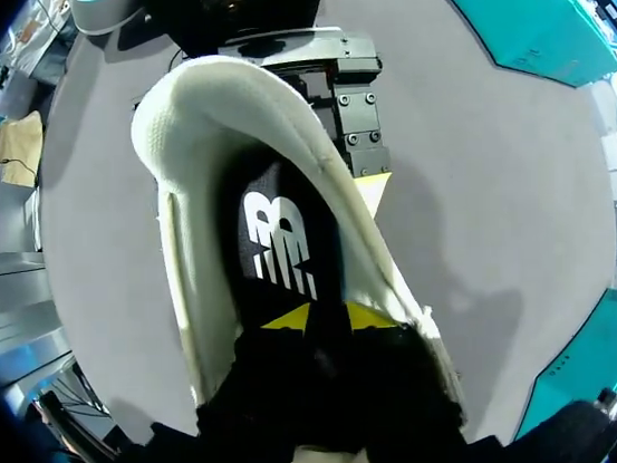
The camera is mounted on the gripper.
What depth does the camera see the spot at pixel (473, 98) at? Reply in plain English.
Roughly 152mm.
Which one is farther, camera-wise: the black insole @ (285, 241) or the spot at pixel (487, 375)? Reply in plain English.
The spot at pixel (487, 375) is deeper.
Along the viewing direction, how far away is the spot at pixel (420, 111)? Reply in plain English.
About 154mm.
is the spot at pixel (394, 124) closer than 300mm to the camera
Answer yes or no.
yes
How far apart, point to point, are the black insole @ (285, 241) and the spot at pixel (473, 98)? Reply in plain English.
That's roughly 208mm.
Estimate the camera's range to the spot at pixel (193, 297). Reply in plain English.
Estimated at 76mm.
